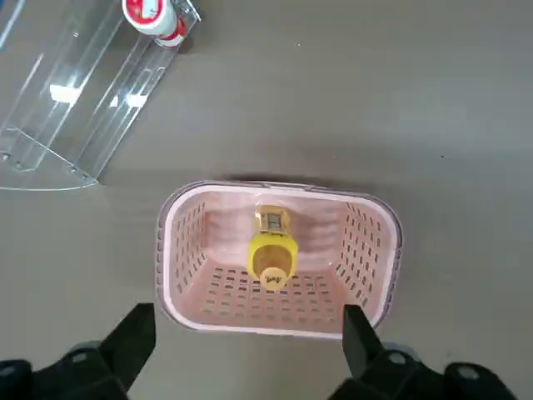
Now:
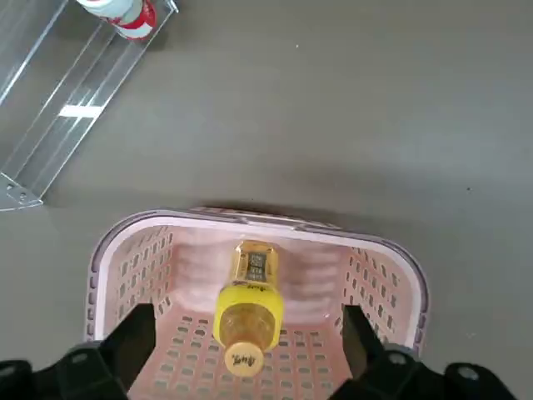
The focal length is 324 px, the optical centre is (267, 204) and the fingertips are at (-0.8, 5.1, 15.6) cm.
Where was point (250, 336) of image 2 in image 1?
[276, 264]
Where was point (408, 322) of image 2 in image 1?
[388, 254]
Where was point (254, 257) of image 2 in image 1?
[272, 217]
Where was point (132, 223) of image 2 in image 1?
[189, 190]
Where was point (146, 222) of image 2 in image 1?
[197, 190]
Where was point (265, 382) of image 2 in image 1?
[284, 309]
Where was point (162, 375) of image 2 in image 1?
[208, 306]
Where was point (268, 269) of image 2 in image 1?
[283, 224]
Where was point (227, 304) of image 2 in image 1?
[258, 246]
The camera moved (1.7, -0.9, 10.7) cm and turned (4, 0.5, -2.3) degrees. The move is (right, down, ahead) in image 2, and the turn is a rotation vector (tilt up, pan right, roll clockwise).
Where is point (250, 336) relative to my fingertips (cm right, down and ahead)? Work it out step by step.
In image 1: (276, 264)
Lens distortion: small
Corrected for the turn = (276, 264) rotated by (-4, -0.5, 2.3) degrees = (270, 288)
Parallax in y = 288 − 336 = -48 px
Pixels from centre = 288 − 204 = 84 px
Depth = (focal length × move down − pixels from centre × move ahead) ÷ parallax = (324 × (-0.9) − 84 × 10.7) ÷ (-48) = (-291.6 − 898.8) ÷ (-48) = -1190.4 ÷ (-48) = 24.8 cm
Right of the camera = (x − centre x) × depth ÷ focal length = (250 − 267) × 24.8 ÷ 324 = -1.3 cm
Down from the camera = (y − centre y) × depth ÷ focal length = (336 − 204) × 24.8 ÷ 324 = 10.1 cm
Offset = (right, down, depth) − fingertips = (-1.3, 10.1, 24.8) − (-0.8, 5.1, 15.6) = (-0.5, 5.0, 9.2) cm
Between the fingers? no
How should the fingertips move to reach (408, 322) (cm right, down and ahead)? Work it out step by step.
In image 1: (388, 254)
Lens distortion: small
Corrected for the turn = (388, 254) rotated by (-4, -0.5, 2.3) degrees = (384, 282)
Parallax in y = 282 − 322 = -40 px
Pixels from centre = 282 − 204 = 78 px
Depth = (focal length × move down − pixels from centre × move ahead) ÷ parallax = (324 × (-0.9) − 78 × 10.7) ÷ (-40) = (-291.6 − 834.6) ÷ (-40) = -1126.2 ÷ (-40) = 28.2 cm
Right of the camera = (x − centre x) × depth ÷ focal length = (408 − 267) × 28.2 ÷ 324 = 12.3 cm
Down from the camera = (y − centre y) × depth ÷ focal length = (322 − 204) × 28.2 ÷ 324 = 10.3 cm
Offset = (right, down, depth) − fingertips = (12.3, 10.3, 28.2) − (-0.8, 5.1, 15.6) = (13.1, 5.2, 12.6) cm
Between the fingers? no
